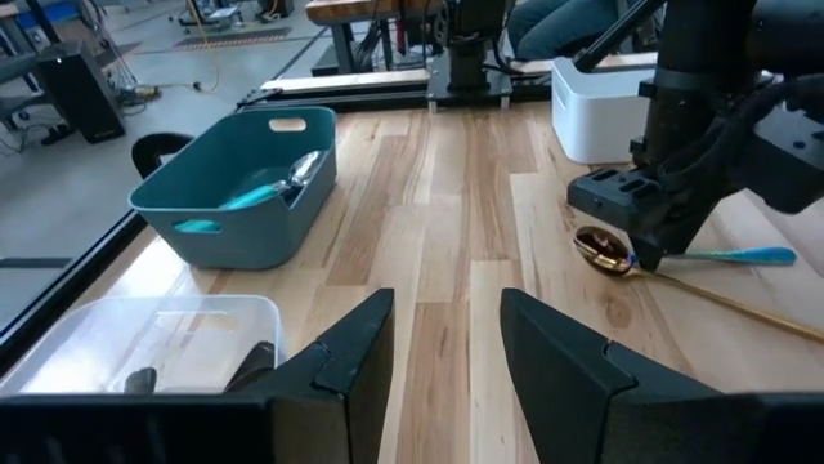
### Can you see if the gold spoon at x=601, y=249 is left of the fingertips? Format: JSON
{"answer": false}

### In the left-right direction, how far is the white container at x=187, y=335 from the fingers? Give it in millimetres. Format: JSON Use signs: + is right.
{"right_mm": -196}

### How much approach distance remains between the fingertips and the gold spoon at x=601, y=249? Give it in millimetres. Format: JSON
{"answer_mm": 227}

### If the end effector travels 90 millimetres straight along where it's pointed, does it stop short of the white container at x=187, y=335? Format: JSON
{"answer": true}

